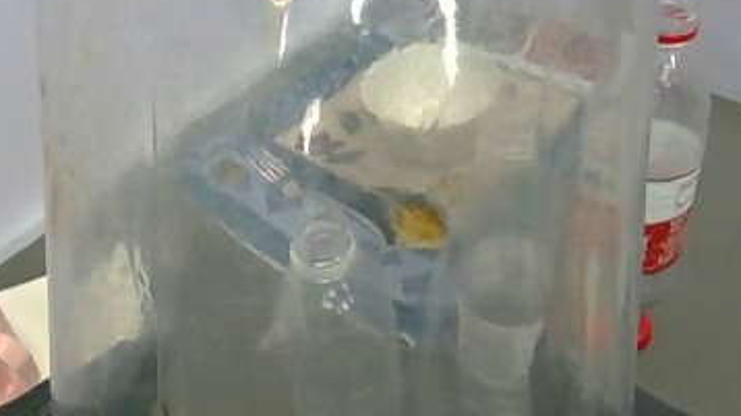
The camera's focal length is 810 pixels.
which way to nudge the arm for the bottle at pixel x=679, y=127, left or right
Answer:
Right
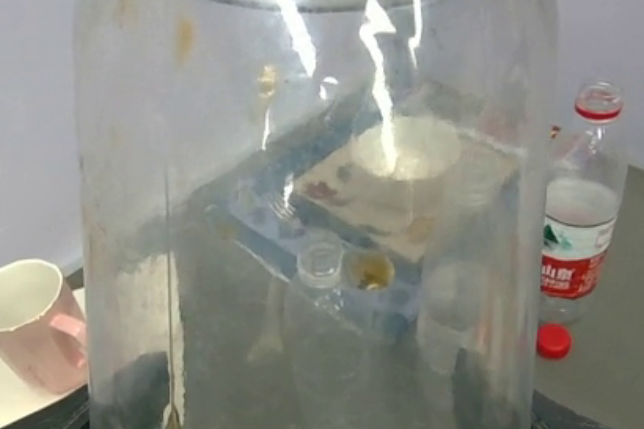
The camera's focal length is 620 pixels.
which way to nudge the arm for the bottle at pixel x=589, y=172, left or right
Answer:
Right
